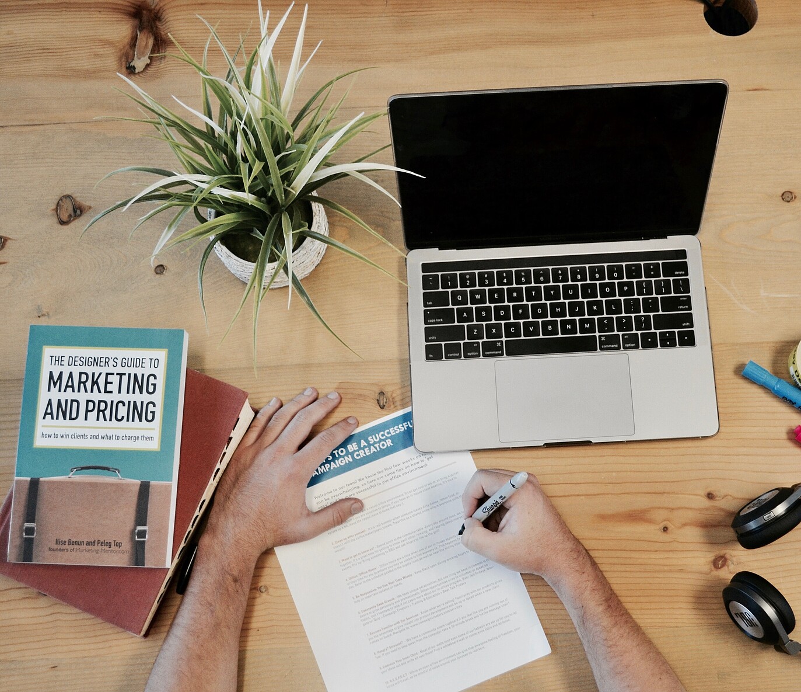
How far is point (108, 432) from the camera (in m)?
0.858
